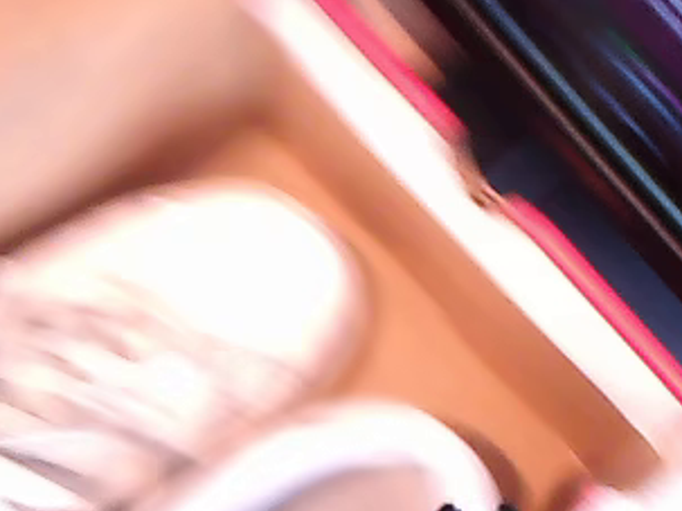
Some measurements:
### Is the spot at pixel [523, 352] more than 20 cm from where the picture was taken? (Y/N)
Y.

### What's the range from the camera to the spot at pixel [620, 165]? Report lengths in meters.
I'd say 0.292 m.

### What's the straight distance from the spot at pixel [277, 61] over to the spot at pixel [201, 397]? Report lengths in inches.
It's about 4.5 in.

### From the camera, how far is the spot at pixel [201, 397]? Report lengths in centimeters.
I'd estimate 33.6 cm.

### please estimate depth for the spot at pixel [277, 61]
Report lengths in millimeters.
I'd say 354 mm.

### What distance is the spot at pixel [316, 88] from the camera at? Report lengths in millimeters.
About 345 mm.

